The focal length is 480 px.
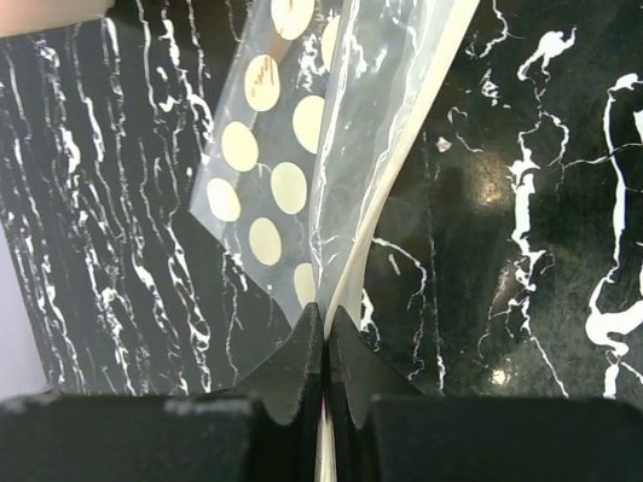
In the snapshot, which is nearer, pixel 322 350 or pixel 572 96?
pixel 322 350

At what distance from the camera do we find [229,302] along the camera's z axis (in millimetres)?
338

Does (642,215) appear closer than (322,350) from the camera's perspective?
No

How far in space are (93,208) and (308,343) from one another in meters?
0.39

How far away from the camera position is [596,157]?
0.17 m

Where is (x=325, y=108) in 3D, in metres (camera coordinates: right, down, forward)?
(0.002, -0.068, 0.243)

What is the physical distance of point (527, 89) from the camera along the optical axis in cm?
18.4

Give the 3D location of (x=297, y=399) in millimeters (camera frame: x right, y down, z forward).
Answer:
(-4, 26, 77)

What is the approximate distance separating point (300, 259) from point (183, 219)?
11.4 centimetres

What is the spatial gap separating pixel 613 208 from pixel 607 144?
0.94 inches

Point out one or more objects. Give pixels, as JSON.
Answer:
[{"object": "zipper strip", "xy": [403, 146]}]

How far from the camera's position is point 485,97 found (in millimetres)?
195

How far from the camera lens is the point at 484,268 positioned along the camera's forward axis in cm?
21.2

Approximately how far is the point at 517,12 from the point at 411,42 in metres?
0.04

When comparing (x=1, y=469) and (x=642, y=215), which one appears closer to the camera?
(x=1, y=469)

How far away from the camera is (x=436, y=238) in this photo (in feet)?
0.73

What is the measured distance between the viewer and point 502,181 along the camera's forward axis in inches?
7.80

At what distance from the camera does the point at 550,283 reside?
19.5 centimetres
